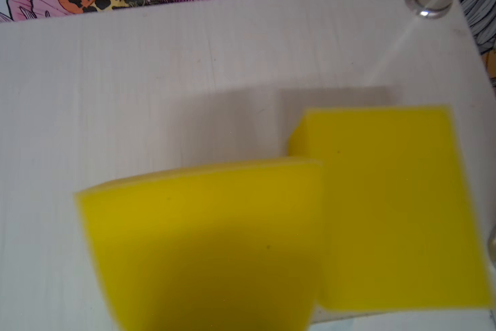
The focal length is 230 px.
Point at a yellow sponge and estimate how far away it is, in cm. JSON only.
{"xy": [404, 259], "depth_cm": 10.0}
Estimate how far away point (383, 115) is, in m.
0.11
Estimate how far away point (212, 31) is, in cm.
16.0
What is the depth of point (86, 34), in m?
0.16
